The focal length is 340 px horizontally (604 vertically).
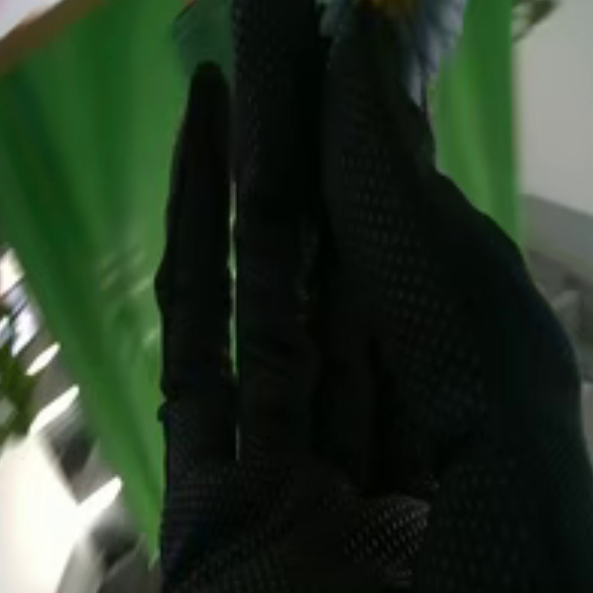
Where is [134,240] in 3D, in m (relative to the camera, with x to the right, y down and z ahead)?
(-0.588, -0.115, 1.235)

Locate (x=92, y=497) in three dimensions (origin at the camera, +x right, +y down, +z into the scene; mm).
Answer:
(-1676, 929, 2797)

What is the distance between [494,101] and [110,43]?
1440 millimetres

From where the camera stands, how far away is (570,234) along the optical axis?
2.958 metres

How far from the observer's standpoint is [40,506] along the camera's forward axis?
2.547 meters

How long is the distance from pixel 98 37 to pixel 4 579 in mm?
2225

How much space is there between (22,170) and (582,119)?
357.1 centimetres

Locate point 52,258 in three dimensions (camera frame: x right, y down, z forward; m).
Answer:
(-0.873, -0.076, 1.215)

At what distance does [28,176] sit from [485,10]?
5.535 ft

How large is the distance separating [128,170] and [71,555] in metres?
2.309

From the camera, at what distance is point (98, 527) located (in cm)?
284.2

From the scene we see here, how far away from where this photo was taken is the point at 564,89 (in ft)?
8.837

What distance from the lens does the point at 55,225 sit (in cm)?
121.0

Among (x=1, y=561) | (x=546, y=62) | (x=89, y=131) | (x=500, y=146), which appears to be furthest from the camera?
(x=546, y=62)

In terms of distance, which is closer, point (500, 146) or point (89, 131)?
point (89, 131)

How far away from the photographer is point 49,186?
1190 millimetres

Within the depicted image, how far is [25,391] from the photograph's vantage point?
2.247m

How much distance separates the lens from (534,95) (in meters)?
2.857

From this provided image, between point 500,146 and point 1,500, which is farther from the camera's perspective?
point 1,500

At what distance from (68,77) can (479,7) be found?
1459mm

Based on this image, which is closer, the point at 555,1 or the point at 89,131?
the point at 89,131

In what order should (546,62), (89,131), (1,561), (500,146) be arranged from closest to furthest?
(89,131) < (500,146) < (1,561) < (546,62)

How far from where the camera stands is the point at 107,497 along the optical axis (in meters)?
2.831
